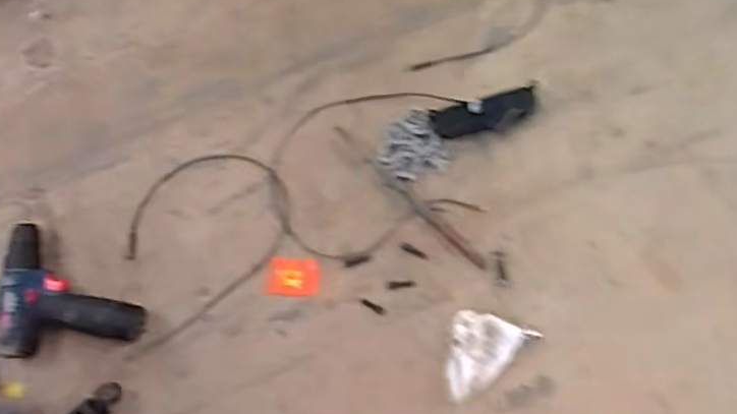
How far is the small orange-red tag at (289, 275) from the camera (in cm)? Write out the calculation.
Edge pixels: (265, 278), (320, 278)
Actual span ≈ 7.7 cm
Span in pixels = 320 - 265 = 55 px
Focal length ≈ 640 px
Distance from the camera = focal length × actual span / span in pixels = 640 × 7.7 / 55 = 89.6 cm
